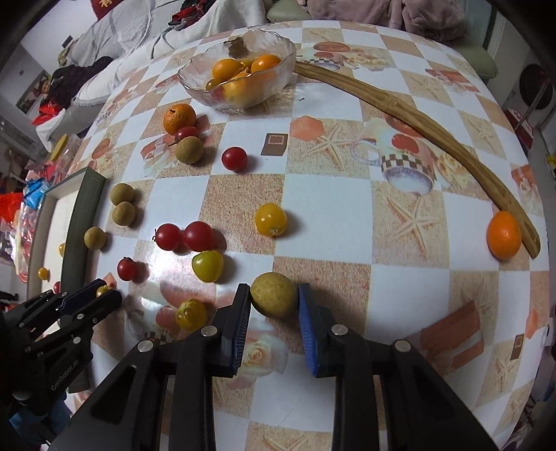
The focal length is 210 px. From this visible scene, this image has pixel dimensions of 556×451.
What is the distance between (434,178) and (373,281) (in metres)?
0.10

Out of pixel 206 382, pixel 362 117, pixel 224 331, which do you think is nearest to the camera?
pixel 206 382

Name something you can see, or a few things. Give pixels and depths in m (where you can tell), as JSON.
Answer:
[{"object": "long wooden stick", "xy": [417, 117], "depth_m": 0.141}, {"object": "small orange", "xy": [503, 235]}, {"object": "tan longan", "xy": [274, 299], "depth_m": 0.106}]

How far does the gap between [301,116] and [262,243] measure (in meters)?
0.12

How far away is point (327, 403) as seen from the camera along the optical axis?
108 millimetres

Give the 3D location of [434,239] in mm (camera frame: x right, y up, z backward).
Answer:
(118, -2, -123)

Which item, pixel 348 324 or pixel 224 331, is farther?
pixel 348 324

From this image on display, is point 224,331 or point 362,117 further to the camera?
point 362,117

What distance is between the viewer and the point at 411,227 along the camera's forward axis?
129mm

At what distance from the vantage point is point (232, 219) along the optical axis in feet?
0.52

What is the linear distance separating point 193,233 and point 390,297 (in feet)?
0.46

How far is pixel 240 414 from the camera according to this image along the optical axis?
115 mm

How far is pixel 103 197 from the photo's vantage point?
205 millimetres

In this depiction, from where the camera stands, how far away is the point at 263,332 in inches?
5.14

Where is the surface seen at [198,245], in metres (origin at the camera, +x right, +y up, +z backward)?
(-0.051, -0.006, -0.140)

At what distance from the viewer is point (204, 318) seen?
12.9cm

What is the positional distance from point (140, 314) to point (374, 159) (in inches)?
9.20

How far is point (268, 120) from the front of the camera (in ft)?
0.58
